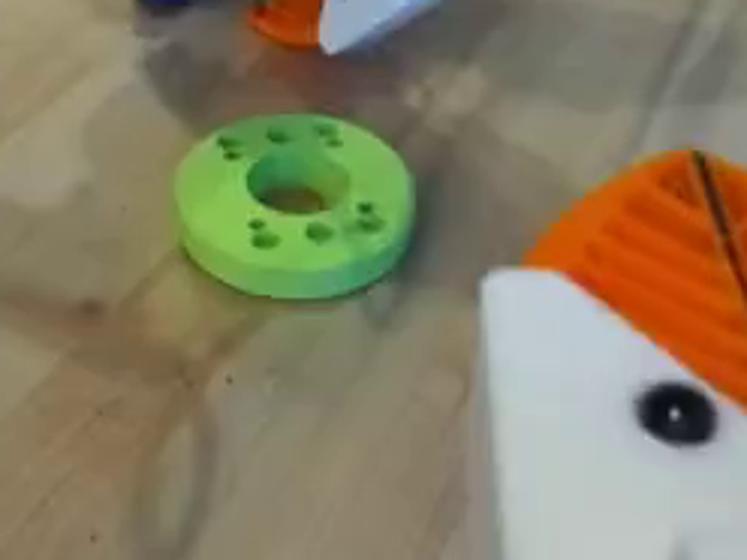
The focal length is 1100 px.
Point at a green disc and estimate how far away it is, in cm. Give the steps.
Position in the image: (296, 185)
Opposite edges: (176, 206), (414, 206)
Apparent span = 414 - 176 = 238 px
Real span: about 8.6 cm
Distance = focal length * real span / apparent span = 1100 * 8.6 / 238 = 39.7 cm
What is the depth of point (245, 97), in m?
0.478
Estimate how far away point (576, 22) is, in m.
0.565
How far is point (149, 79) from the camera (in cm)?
48.2
